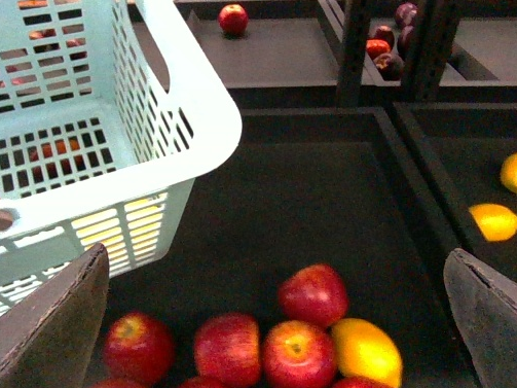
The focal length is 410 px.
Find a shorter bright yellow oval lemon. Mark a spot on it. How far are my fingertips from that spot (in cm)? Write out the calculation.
Where the fingertips would meet: at (275, 261), depth ~ 10.0 cm
Shorter bright yellow oval lemon: at (496, 220), depth ~ 59.9 cm
Ahead = object depth - fingertip depth = 59.9 - 10.0 = 49.9 cm
Right of the fingertips ~ 36.7 cm
Down from the fingertips ~ 5.3 cm
Straight-line distance = sqrt(ahead**2 + right**2 + down**2) = sqrt(49.9**2 + 36.7**2 + 5.3**2) = 62.2 cm
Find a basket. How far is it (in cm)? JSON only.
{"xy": [42, 107], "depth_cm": 43.4}
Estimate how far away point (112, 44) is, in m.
0.405
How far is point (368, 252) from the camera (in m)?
0.624
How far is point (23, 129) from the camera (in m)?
0.431
